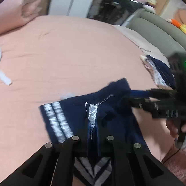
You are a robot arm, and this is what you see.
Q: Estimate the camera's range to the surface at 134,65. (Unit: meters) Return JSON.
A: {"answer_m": 0.387}
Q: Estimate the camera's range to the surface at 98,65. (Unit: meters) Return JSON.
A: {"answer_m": 0.285}
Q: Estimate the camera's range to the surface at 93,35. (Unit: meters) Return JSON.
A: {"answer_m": 0.462}
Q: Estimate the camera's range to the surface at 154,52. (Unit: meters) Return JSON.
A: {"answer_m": 0.681}
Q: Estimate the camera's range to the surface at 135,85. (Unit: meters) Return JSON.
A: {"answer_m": 0.292}
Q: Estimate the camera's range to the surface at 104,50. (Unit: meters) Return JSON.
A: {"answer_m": 0.372}
